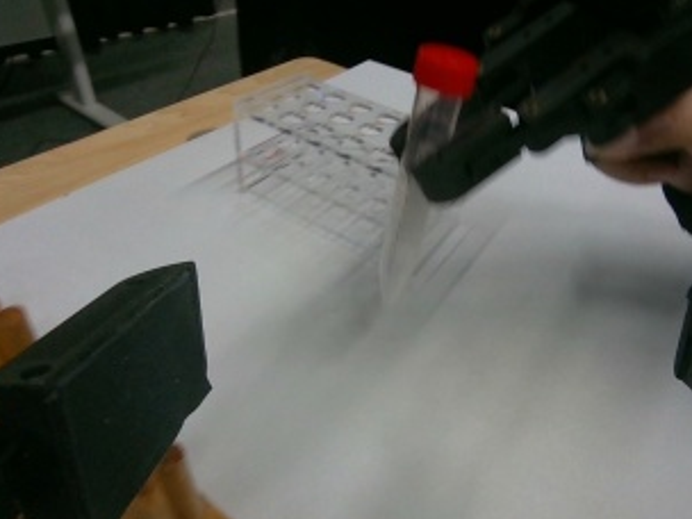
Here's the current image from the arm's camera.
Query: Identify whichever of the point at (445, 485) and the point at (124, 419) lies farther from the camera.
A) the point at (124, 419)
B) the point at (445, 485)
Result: B)
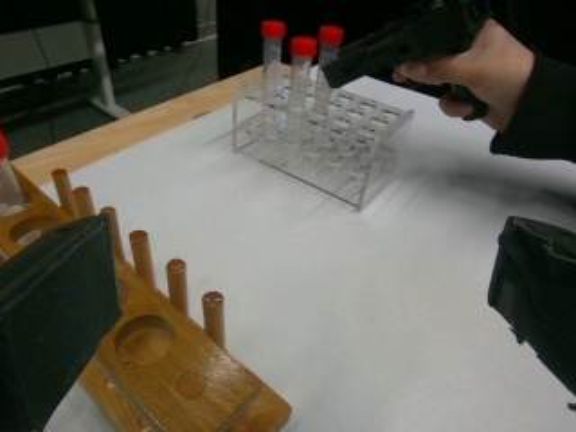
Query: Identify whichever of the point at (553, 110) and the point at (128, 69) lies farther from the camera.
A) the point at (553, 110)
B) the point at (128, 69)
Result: B)
